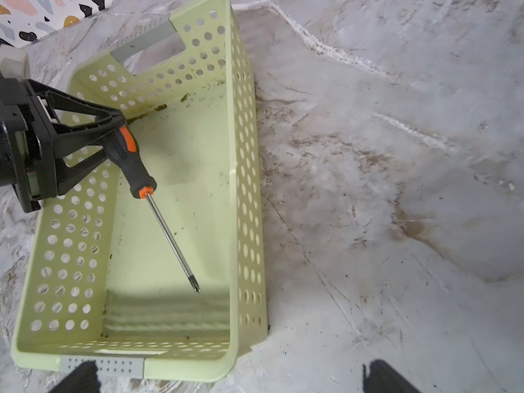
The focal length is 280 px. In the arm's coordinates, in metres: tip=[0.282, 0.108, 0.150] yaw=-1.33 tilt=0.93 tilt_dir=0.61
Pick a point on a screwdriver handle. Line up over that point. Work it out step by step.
Screwdriver handle: pixel (121, 145)
Going straight down, the gripper lands at: (309, 351)
Offset right in the image ≈ -0.140 m
Offset up in the image ≈ 0.168 m
Image right, in the arm's axes = (cos(yaw), sin(yaw)) = (cos(-1.33), sin(-1.33)) = (0.238, -0.971)
Image up, in the arm's axes = (-sin(yaw), cos(yaw)) = (0.971, 0.238)
Move = offset right × image right + offset up × image up = -0.140 × (0.238, -0.971) + 0.168 × (0.971, 0.238) = (0.130, 0.176) m
Goal = tip + move = (0.282, 0.108) + (0.130, 0.176) = (0.412, 0.284) m
Length of the move = √(0.130² + 0.176²) = 0.219 m
Lined up before moving (within 0.02 m)? 0.219 ≥ 0.02, so no
